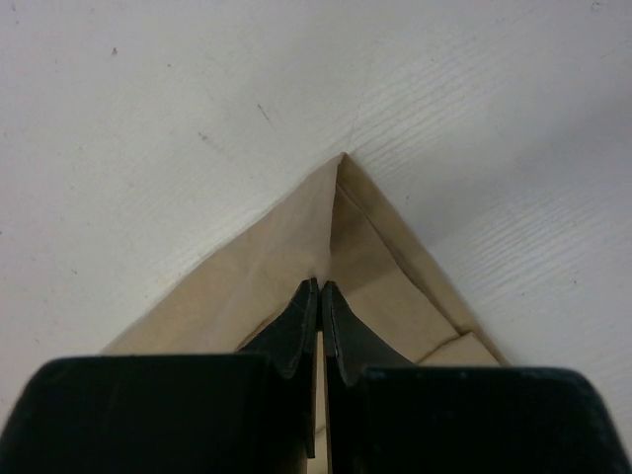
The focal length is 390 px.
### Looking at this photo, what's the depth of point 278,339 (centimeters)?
8.8

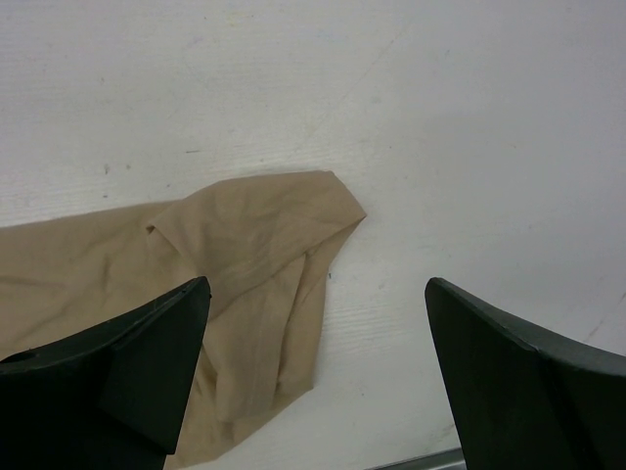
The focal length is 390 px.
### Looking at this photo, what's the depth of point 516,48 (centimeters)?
32.5

